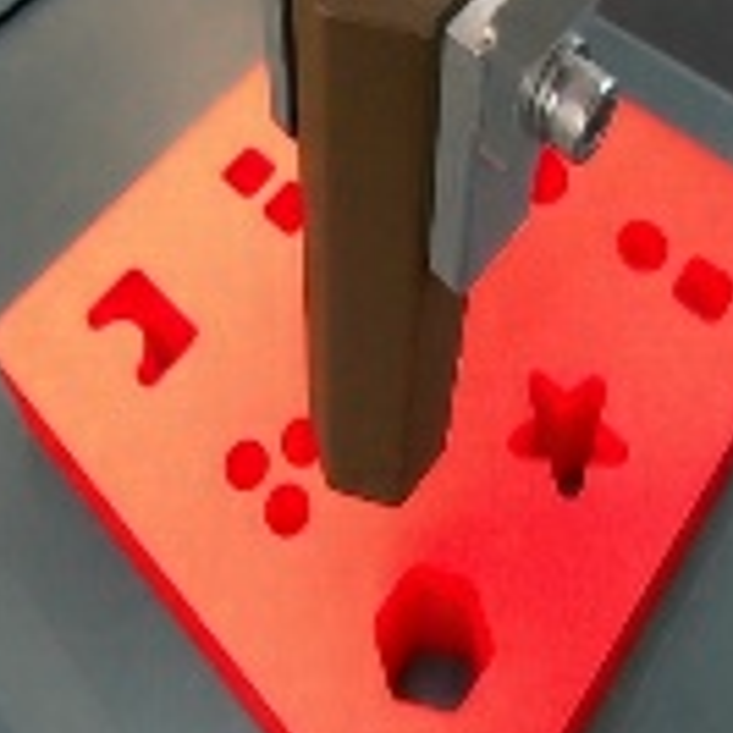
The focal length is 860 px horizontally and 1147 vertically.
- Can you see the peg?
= Yes.
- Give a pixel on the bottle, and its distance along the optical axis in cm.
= No bottle visible.
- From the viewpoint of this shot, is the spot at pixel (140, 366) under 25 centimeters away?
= No.
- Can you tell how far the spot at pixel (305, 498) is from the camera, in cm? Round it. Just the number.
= 29
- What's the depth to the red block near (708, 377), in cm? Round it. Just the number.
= 29
